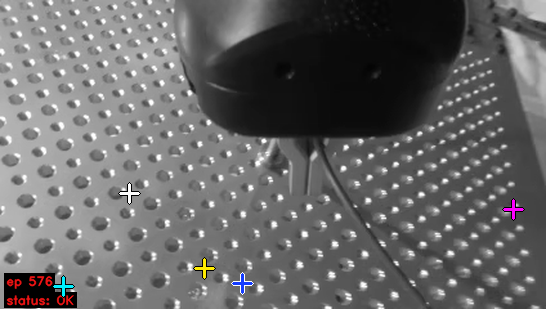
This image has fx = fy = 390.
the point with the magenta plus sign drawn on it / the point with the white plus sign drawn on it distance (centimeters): 28
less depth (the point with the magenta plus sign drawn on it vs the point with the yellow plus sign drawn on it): point with the yellow plus sign drawn on it
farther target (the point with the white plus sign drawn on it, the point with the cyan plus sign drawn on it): point with the white plus sign drawn on it
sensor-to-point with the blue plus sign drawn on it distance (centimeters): 22
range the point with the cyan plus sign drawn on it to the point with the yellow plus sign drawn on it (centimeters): 7
